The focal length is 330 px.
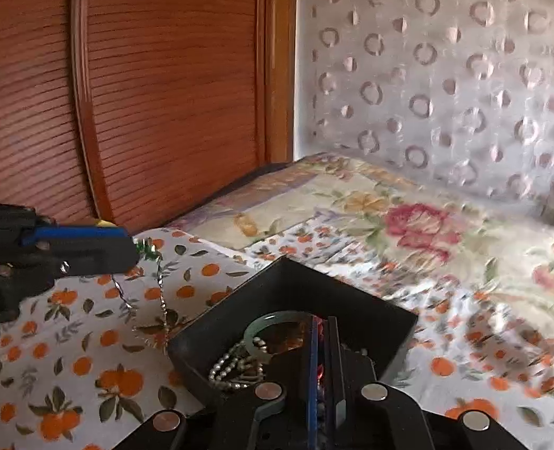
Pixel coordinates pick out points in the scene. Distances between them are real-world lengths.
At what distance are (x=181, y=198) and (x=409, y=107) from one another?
1429 mm

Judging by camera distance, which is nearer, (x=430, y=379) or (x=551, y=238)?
(x=430, y=379)

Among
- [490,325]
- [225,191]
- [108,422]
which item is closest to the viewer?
[108,422]

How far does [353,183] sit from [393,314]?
1026 mm

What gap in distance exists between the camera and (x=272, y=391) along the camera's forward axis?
0.077 m

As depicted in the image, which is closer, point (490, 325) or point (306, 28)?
point (490, 325)

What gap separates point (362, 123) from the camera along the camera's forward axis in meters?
1.983

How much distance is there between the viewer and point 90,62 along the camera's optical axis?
66.8 centimetres

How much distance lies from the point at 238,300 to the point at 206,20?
3.293 feet

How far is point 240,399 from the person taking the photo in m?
0.075

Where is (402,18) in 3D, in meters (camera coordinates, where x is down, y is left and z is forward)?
(-1.231, -0.681, 1.524)

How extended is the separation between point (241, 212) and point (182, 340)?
0.732 metres

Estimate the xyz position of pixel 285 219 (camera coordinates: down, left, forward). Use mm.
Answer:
(-15, -24, 955)

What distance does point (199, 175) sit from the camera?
1113 millimetres

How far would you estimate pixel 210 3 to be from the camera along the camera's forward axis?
0.885 m

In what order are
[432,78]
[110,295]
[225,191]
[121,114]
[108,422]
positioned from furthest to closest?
[432,78], [225,191], [121,114], [110,295], [108,422]

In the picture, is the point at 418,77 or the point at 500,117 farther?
the point at 418,77

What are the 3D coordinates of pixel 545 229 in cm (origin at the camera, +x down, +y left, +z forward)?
(-0.2, -94.3, 86.5)

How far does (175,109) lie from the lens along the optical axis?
0.948 metres

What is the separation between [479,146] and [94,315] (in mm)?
1919

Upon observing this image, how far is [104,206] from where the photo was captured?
83.7 centimetres

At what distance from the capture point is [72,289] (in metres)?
0.338

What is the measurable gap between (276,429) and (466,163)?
1968mm
